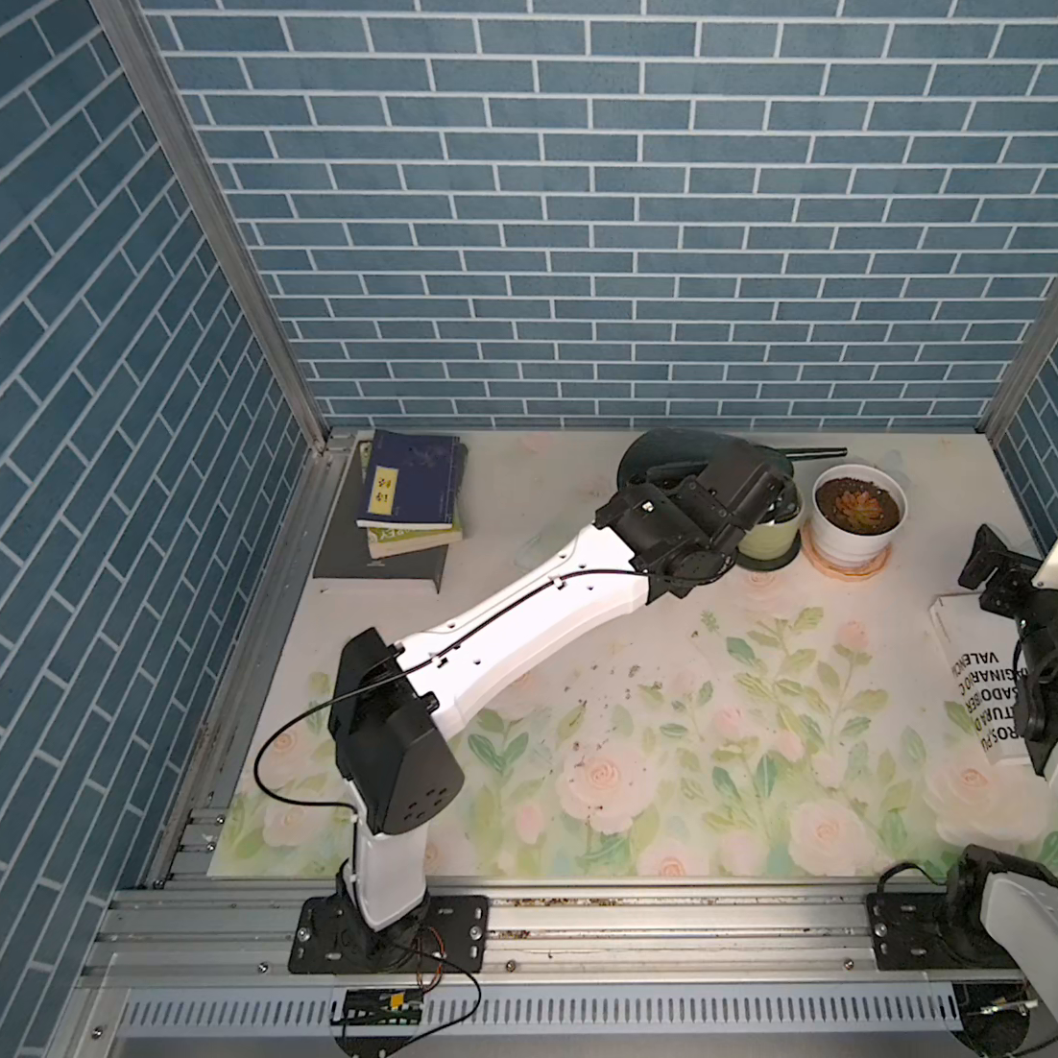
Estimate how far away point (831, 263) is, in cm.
102.4
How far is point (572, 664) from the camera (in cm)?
95.8
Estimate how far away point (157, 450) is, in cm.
85.6
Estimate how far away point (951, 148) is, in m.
0.900
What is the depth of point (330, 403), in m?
1.222
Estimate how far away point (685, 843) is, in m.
0.815
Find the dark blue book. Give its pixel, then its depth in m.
(397, 458), 1.087 m
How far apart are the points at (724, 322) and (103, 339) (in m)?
0.798
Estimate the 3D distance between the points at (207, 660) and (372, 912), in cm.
50.9
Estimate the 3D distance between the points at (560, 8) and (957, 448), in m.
0.916
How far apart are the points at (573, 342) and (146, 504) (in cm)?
61.8
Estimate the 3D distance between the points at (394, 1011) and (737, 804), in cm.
42.4
